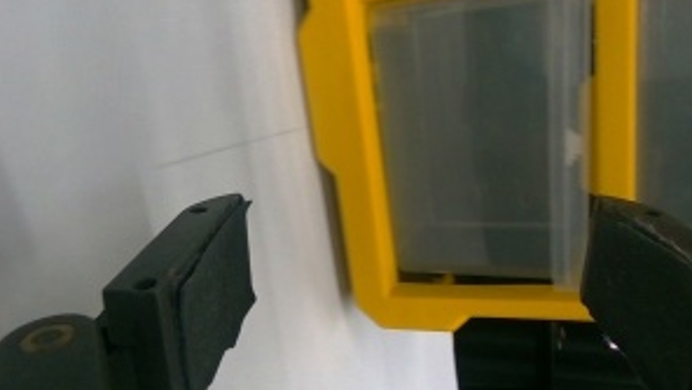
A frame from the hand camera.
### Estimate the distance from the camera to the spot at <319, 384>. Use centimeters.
Approx. 20.9 cm.

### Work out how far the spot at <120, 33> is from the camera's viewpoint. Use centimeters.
Approx. 12.5 cm.

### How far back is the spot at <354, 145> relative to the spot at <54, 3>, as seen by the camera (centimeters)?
Approx. 9.1 cm.

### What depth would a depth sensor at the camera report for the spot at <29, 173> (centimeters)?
Approx. 10.3 cm.

